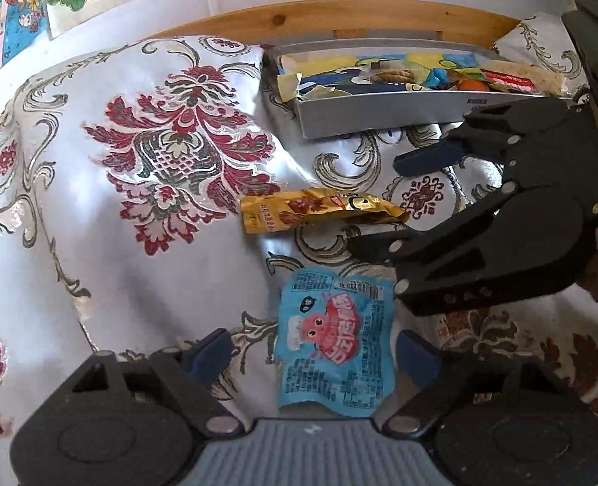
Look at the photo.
Question: What's the range from the camera to the blue snack packet at [336, 345]? [mm] Digits only.
Answer: 148

Question: What's the range from the camera to the wooden rail at [353, 14]? [mm] Digits only.
Answer: 380

Question: What's the range from the camera to the long gold packet at [311, 211]? [mm] Digits only.
Answer: 203

Question: What's the range from the camera to the spot at [348, 207]? [mm] Digits only.
Answer: 201

Question: What's the range from the camera to the grey tray at [374, 111]? [mm] Digits only.
Answer: 242

